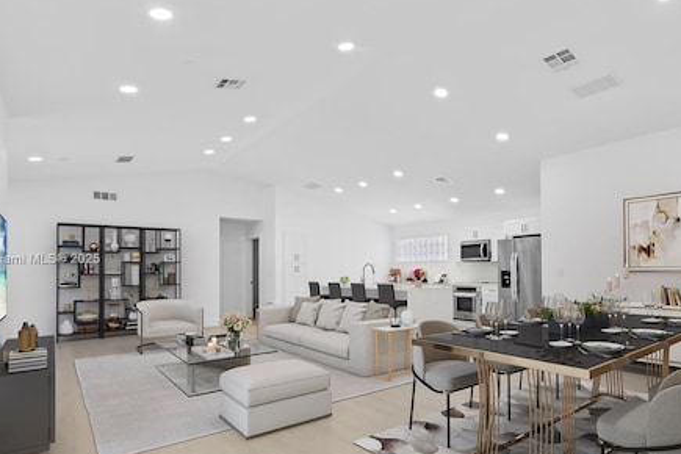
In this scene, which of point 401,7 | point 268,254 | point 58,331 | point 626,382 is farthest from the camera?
point 268,254

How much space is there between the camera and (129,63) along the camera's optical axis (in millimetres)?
3955

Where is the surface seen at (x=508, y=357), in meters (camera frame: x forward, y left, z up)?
(2.20, -0.88, -0.69)

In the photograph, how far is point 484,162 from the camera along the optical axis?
265 inches

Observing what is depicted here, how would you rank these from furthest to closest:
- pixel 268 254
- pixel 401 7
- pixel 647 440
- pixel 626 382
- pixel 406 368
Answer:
pixel 268 254 > pixel 406 368 > pixel 626 382 > pixel 401 7 > pixel 647 440

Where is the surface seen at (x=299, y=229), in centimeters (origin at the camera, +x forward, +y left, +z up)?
(1020, 84, -9)

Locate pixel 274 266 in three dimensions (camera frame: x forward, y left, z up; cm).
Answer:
(980, 134, -89)

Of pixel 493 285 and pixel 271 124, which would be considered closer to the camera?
pixel 271 124

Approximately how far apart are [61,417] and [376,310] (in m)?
3.19

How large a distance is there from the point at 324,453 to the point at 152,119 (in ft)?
14.0

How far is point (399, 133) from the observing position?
638cm

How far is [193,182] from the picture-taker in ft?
31.4

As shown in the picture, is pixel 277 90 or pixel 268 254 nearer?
pixel 277 90

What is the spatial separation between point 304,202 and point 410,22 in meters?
6.93

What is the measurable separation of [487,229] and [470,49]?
5617mm

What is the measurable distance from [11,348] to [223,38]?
9.52 ft

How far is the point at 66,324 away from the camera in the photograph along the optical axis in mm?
7948

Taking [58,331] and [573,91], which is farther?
[58,331]

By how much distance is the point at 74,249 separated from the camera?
27.1ft

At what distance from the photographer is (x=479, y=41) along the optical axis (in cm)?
387

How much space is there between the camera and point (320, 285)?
32.9 ft

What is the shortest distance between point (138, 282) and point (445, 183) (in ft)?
19.1

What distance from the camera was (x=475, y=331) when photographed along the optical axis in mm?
2999
